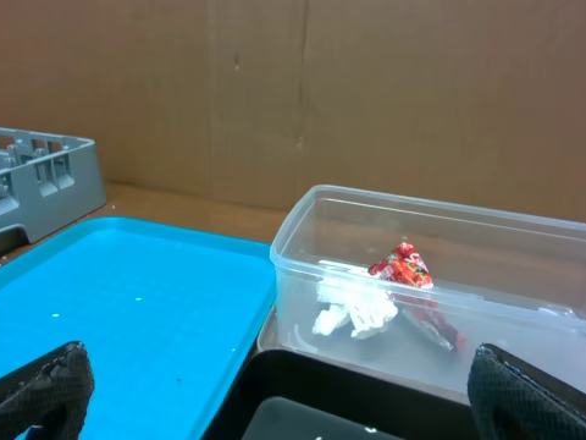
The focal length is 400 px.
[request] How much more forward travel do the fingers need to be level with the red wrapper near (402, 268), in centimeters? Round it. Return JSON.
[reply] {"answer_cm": 29}
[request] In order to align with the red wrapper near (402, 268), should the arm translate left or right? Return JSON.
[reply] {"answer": "right"}
